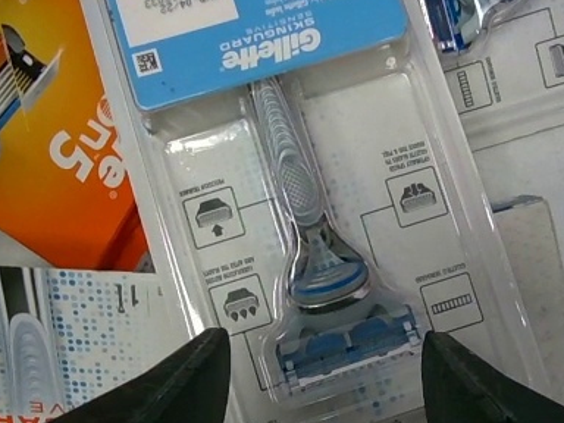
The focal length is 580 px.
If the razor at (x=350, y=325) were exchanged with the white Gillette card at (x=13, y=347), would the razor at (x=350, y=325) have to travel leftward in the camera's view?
yes
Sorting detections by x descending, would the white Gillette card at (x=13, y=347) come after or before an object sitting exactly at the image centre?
after
